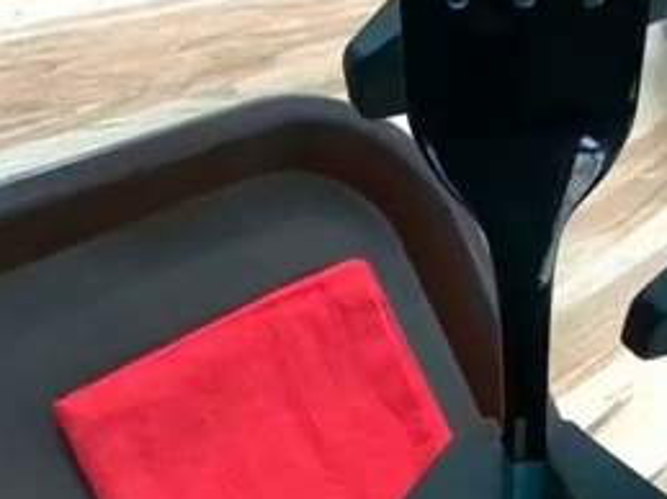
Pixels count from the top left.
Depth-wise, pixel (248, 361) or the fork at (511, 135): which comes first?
the fork at (511, 135)
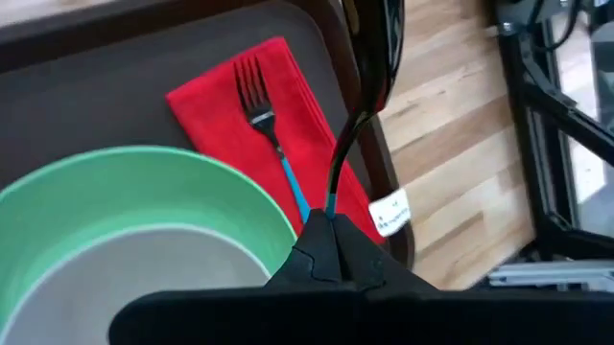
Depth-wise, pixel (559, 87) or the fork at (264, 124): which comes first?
the fork at (264, 124)
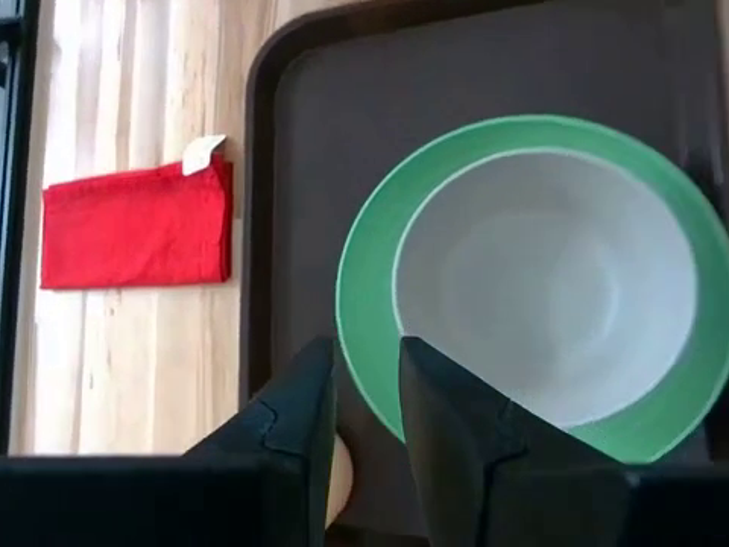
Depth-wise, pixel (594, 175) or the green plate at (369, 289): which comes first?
pixel (594, 175)
